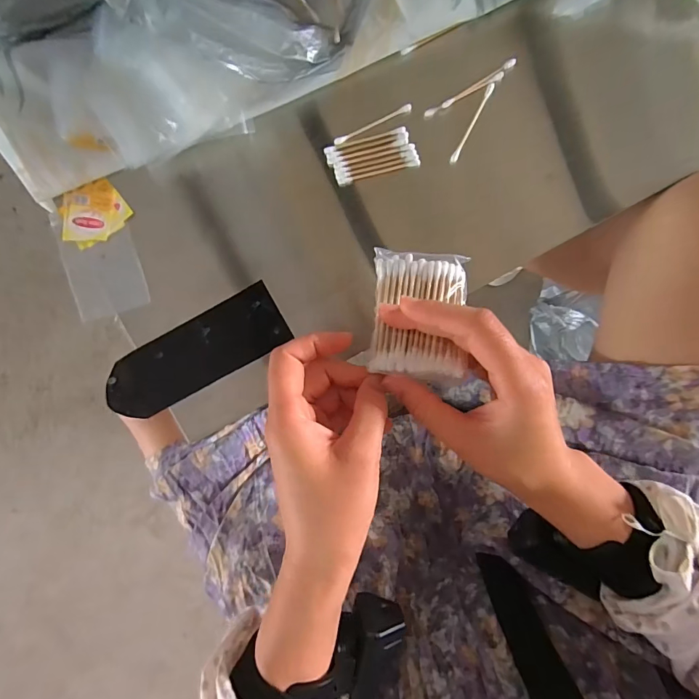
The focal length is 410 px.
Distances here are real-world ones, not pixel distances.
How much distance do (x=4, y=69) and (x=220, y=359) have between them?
0.31 m

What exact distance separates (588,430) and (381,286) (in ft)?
0.73

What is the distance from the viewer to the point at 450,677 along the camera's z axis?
28.8cm

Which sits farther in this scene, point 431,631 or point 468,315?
point 431,631

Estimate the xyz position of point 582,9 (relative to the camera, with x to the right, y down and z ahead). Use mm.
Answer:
(192, -280, 336)

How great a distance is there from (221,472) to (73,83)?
14.11 inches

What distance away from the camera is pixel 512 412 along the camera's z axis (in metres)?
0.21

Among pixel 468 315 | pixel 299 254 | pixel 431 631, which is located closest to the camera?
pixel 468 315

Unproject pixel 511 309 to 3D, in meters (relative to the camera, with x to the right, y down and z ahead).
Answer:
(0.328, -0.082, 0.827)

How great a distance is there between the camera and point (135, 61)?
33.2cm

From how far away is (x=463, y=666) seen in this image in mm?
290

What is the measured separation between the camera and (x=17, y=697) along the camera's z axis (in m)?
1.01

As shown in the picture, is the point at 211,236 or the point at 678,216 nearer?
the point at 678,216

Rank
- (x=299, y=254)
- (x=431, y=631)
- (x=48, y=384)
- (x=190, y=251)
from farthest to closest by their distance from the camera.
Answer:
1. (x=48, y=384)
2. (x=299, y=254)
3. (x=190, y=251)
4. (x=431, y=631)

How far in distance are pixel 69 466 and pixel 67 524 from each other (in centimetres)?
13.8

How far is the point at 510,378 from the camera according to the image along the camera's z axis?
8.22 inches

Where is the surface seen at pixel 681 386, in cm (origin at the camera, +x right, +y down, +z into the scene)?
(25.5, 2.9, 31.3)

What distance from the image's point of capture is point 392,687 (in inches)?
12.10

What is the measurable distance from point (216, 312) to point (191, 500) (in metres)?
0.18

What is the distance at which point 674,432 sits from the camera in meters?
0.31

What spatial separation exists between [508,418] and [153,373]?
1.009ft

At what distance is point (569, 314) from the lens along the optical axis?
0.62m

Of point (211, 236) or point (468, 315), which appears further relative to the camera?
point (211, 236)
